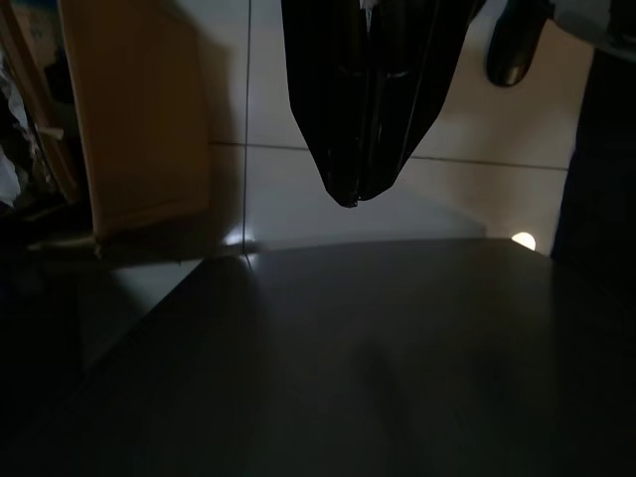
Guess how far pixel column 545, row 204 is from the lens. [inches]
25.4 inches
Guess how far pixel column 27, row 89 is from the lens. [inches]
10.0 inches
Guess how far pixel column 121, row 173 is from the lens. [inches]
12.8 inches
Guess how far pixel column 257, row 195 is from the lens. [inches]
24.1 inches
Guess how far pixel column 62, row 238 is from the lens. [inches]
12.1 inches
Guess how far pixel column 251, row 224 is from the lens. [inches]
24.4 inches
